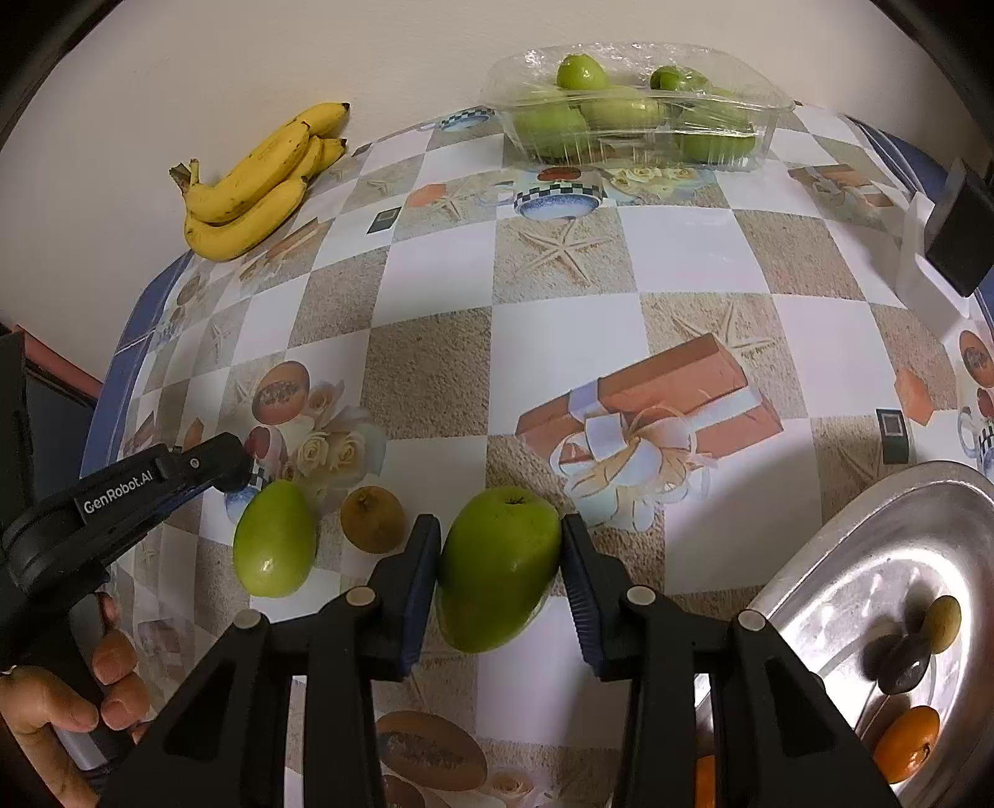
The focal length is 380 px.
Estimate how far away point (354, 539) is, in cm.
13.3
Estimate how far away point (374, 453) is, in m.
0.163
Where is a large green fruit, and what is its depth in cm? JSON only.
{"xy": [497, 569], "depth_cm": 9.8}
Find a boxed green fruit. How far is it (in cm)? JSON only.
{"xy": [634, 115], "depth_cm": 14.5}
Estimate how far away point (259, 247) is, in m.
0.282
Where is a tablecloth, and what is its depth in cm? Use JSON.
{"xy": [560, 348], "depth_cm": 15.2}
